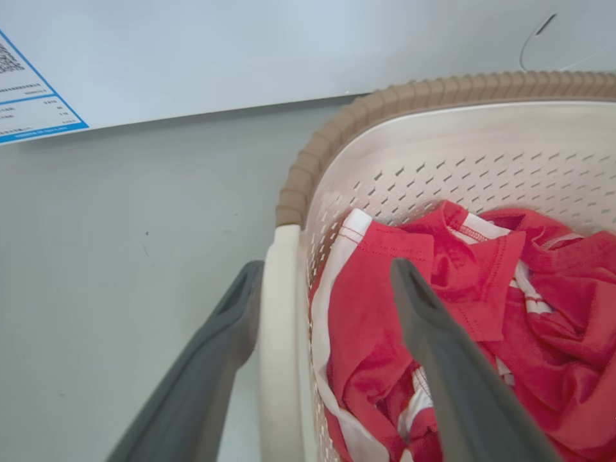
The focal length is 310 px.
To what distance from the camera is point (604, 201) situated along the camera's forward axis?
184 mm

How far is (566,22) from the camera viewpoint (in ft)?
0.679

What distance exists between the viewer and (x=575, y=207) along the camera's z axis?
7.66 inches

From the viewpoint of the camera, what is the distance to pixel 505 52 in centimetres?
23.1

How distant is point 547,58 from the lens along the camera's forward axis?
23.7 centimetres

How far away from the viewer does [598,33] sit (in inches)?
8.48

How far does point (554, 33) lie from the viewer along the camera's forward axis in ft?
0.708

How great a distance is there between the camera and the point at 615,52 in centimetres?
23.4
